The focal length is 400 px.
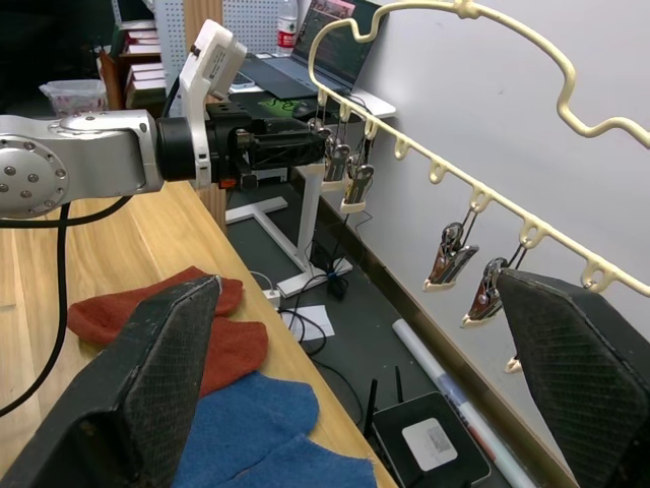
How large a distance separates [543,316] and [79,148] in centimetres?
28.5

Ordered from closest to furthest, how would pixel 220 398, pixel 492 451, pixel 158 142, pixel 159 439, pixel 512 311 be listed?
pixel 159 439 → pixel 512 311 → pixel 158 142 → pixel 220 398 → pixel 492 451

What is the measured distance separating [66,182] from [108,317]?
22.2 centimetres

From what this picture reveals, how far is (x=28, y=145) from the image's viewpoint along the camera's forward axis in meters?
0.24

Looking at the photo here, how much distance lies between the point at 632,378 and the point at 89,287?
53.5 centimetres

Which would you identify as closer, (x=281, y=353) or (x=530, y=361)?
(x=530, y=361)

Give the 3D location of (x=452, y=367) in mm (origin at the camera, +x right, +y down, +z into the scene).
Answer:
(382, 386, 1179)

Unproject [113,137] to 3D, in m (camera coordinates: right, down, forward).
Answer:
(-0.147, -0.070, 0.274)

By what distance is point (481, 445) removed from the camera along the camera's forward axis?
1.05 metres

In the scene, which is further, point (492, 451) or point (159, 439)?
point (492, 451)

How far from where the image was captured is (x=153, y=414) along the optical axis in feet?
0.22

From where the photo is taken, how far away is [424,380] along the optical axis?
1.16 metres

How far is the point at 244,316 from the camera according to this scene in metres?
0.48

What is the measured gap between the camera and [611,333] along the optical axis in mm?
68

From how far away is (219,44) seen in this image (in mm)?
286

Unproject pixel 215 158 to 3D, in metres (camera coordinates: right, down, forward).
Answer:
(-0.089, -0.066, 0.325)

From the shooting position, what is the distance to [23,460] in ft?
0.18

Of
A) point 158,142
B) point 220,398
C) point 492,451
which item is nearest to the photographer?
point 158,142

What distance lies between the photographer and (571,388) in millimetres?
74

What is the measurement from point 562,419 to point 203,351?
7.8 cm

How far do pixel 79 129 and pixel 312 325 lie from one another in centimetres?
104.3

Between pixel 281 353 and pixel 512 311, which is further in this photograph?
pixel 281 353

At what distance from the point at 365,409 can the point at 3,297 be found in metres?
0.87
